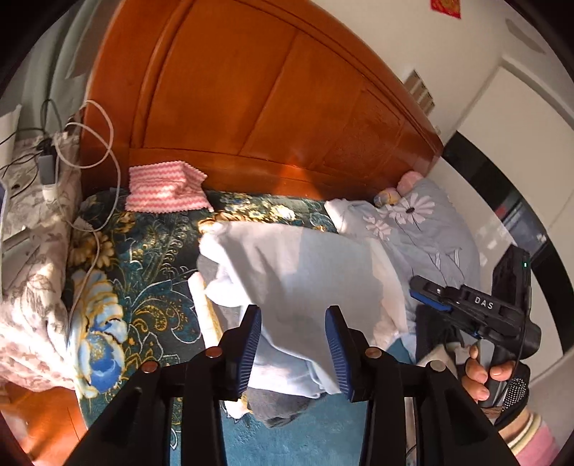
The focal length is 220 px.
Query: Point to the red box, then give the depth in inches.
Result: not in view
Query: Distance of the pink zigzag cloth at (165, 190) relative to the spot at (414, 331), in inches? Leave out the unit.
Result: 30.2
Query: Find a light-blue garment and give the pixel.
Result: (297, 265)
Query: Checking: how far is the floral bedspread at (143, 258) from my camera right now, in inches? Leave out the unit.
Result: 13.8
Query: Where in the image can you see the wooden headboard?
Result: (272, 107)
